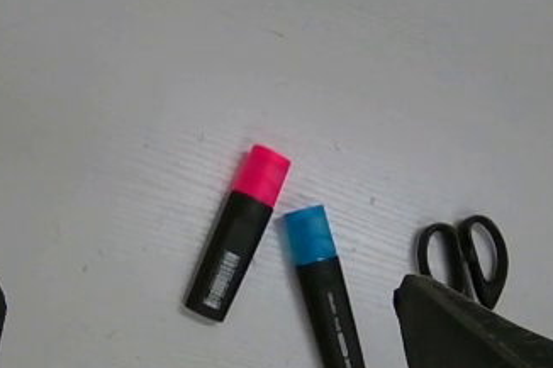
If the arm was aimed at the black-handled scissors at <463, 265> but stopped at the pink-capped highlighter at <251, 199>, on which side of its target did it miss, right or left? left
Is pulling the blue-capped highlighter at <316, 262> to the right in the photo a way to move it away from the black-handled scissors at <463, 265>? no
